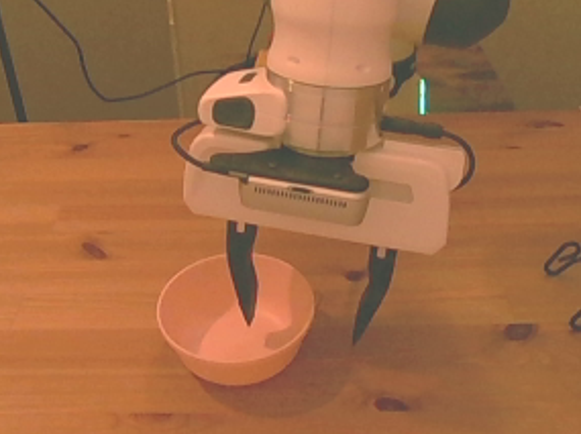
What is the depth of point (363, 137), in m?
0.551
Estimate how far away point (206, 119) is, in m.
0.572
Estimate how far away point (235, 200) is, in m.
0.607
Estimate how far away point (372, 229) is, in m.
0.587
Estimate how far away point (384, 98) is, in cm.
55.4
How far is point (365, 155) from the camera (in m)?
0.566
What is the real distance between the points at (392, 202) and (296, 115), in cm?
9.8
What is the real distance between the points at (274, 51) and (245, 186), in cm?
10.7
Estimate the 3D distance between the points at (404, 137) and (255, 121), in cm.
10.6
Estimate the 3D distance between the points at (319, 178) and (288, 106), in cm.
6.8
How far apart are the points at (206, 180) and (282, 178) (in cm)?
5.9
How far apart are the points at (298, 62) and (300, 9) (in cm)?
3.5
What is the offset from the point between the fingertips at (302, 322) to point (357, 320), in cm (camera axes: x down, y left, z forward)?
-0.7, -4.1, -2.8
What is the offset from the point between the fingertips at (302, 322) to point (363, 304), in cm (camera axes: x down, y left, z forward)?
-2.0, -4.5, -3.5
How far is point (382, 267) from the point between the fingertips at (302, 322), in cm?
9.2
